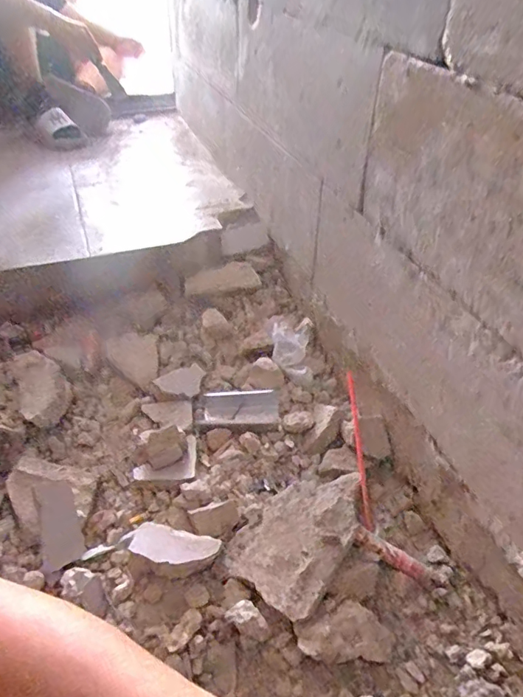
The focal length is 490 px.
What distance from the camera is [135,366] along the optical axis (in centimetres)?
100.9

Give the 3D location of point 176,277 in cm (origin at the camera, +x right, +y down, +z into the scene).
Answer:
(-18.3, -14.7, 106.8)

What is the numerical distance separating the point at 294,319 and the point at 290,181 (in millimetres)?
250

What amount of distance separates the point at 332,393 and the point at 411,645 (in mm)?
439

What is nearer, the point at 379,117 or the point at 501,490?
the point at 501,490

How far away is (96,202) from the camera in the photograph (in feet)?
3.731

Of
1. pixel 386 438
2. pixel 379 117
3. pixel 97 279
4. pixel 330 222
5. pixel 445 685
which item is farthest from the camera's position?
pixel 97 279

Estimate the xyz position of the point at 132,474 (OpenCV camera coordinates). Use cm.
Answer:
(-21.5, 21.0, 78.9)

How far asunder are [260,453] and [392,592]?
29.7cm

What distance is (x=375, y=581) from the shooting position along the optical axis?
636mm

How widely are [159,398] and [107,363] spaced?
16.7 centimetres

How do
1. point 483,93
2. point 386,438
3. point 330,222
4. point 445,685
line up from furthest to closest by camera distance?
point 330,222
point 386,438
point 445,685
point 483,93

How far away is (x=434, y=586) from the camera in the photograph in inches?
25.79

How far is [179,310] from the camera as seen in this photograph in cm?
103.9

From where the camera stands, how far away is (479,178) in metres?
0.532

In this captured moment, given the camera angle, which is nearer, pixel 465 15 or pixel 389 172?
pixel 465 15

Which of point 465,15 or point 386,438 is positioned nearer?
point 465,15

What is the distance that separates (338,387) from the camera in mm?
919

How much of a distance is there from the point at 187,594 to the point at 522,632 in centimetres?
43.0

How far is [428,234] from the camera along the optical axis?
0.621m

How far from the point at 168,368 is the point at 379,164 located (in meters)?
0.552

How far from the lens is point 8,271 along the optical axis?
94.4 centimetres

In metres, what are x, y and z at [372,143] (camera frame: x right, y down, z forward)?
(0.147, -0.269, 0.704)
